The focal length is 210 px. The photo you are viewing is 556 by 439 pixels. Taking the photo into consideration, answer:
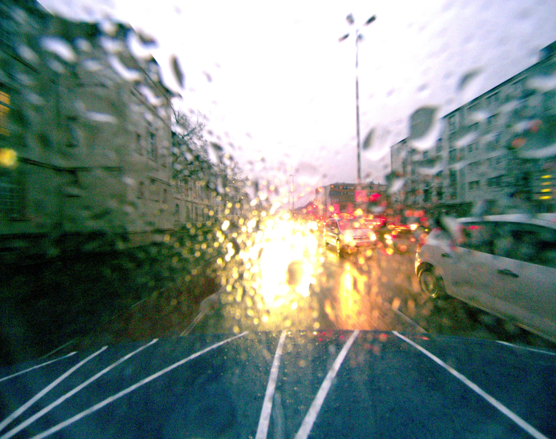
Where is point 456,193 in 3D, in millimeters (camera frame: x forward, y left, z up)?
(28921, -24906, 3601)

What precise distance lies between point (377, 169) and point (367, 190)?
1.47 metres

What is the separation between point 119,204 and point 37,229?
383cm

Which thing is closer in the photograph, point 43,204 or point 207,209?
point 43,204

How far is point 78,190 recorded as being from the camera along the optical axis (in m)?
12.9

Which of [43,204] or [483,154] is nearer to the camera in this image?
[43,204]

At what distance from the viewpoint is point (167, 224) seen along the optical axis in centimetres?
1763

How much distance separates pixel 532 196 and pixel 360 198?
16.2 m

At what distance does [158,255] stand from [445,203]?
4250 cm

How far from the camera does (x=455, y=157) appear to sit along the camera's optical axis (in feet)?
110

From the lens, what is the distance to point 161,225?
16.8m

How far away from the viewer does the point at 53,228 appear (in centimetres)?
1255

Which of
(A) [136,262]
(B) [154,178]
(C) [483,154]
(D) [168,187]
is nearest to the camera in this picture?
(A) [136,262]

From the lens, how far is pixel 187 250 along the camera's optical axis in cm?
1401

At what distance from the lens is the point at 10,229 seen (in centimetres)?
1061

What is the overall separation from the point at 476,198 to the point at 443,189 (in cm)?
486

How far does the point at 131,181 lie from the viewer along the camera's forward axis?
13.5m

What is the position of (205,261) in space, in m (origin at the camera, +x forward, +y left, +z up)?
(9.86, 3.25, -1.89)

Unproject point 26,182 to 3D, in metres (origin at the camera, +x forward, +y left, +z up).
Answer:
(11.32, 12.59, 1.86)

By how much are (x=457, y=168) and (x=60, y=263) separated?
4551 cm

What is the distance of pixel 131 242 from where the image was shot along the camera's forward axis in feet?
43.5

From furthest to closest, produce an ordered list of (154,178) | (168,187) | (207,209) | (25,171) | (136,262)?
(207,209) > (168,187) > (154,178) > (25,171) > (136,262)
